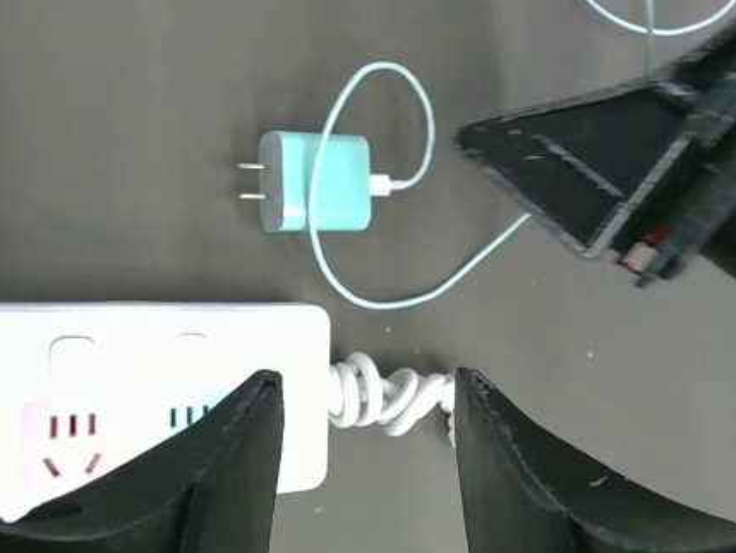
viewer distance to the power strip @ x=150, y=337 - 248 millimetres
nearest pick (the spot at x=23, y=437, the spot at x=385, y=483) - the spot at x=23, y=437
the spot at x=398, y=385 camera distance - 312 millimetres
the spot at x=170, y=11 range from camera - 281 millimetres
